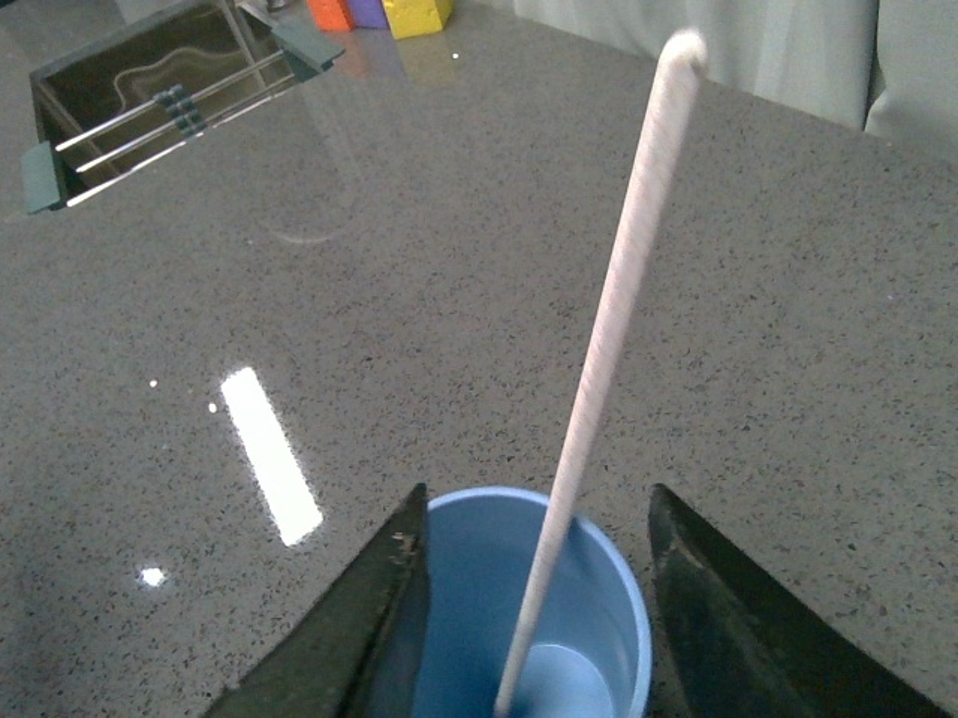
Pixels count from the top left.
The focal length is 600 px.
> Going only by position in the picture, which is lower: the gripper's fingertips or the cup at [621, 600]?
The cup at [621, 600]
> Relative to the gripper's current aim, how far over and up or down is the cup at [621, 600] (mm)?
26 to the right, 50 down
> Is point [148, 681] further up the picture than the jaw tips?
No
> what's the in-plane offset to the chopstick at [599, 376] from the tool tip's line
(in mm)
12 to the right, 19 up
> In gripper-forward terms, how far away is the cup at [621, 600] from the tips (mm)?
19
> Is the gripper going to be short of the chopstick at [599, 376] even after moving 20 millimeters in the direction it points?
No
